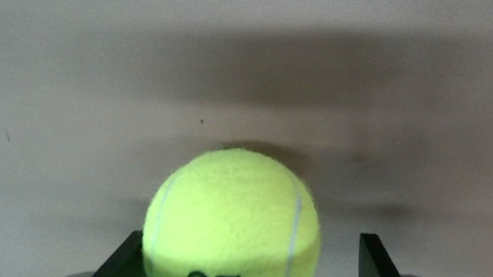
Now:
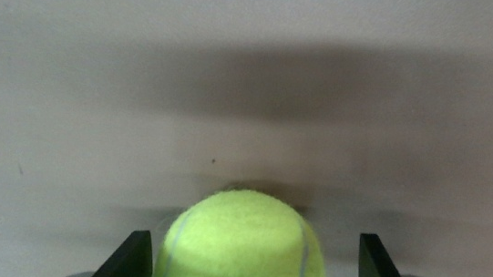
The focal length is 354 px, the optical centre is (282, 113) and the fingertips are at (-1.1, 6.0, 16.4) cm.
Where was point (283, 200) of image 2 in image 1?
[275, 156]
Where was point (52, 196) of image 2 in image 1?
[47, 180]
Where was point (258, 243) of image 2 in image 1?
[248, 197]
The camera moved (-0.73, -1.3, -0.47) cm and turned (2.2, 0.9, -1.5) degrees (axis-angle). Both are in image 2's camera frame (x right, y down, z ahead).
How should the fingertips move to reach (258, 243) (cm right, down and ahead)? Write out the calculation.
Match in image 1: (248, 197)
Lens distortion: small
Without the rotation = (248, 197) rotated by (-2.2, -0.9, 1.5) degrees = (240, 211)
Disparity in y = 211 - 243 = -32 px
Pixels from centre = 211 - 113 = 98 px
Depth = (focal length * move down - pixels from centre * move ahead) / disparity = (354 * (-1.3) - 98 * (-0.47)) / (-32) = (-460.2 - (-46.06)) / (-32) = -414.14 / (-32) = 12.9 cm
Right of the camera = (x - centre x) * depth / focal length = (258 - 282) * 12.9 / 354 = -0.9 cm
Down from the camera = (y - centre y) * depth / focal length = (243 - 113) * 12.9 / 354 = 4.7 cm
From the fingertips = (right, down, depth) - fingertips = (-0.9, 4.7, 12.9) - (-1.1, 6.0, 16.4) = (0.2, -1.3, -3.5) cm
Between the fingers? maybe
